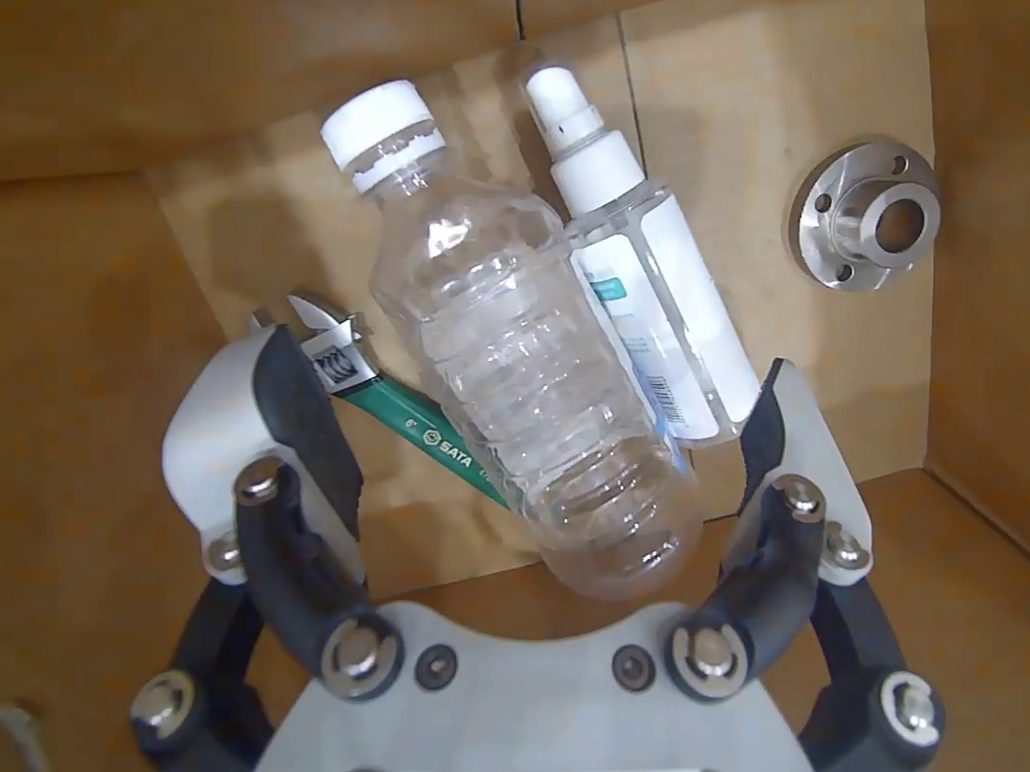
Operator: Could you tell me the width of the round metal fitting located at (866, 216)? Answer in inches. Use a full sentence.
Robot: Edge to edge, the round metal fitting located at (866, 216) spans 2.3 in.
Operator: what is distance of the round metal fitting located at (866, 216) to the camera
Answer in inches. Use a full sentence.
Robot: The camera is separated from the round metal fitting located at (866, 216) by 6.3 in.
